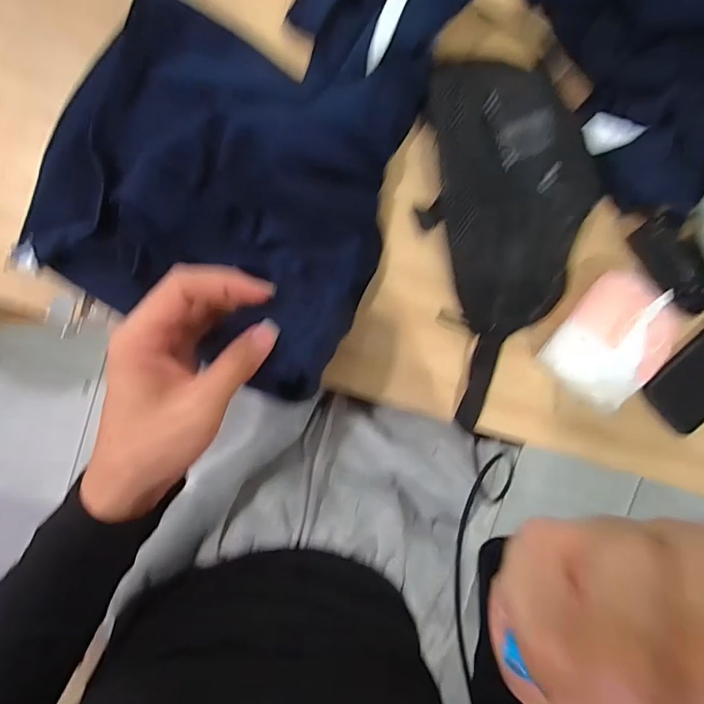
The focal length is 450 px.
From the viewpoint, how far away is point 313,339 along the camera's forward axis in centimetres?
37.9

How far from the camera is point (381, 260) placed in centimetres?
45.0

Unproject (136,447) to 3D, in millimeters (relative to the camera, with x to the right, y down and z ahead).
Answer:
(-123, 54, 259)

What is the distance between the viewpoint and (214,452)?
17.63 inches

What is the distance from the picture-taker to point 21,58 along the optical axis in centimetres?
40.0

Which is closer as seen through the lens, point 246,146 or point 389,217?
point 246,146

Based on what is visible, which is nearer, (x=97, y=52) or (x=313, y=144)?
(x=313, y=144)

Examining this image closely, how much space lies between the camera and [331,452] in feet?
1.619

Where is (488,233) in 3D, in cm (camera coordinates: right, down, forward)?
(12.5, -10.9, 40.4)

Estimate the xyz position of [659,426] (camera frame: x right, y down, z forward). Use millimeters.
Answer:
(335, 80, 495)

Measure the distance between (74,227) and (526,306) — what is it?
421 mm

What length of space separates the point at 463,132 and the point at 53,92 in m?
0.381

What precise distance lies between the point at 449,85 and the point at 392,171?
3.61 inches

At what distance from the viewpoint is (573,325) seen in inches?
17.67

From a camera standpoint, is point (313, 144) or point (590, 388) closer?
point (313, 144)

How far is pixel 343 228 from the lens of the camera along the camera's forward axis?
1.232ft

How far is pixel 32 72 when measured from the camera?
15.76 inches

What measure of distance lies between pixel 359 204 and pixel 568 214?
0.642 feet

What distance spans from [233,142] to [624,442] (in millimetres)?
507

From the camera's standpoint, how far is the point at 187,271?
0.827 feet

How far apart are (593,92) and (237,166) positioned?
0.353m
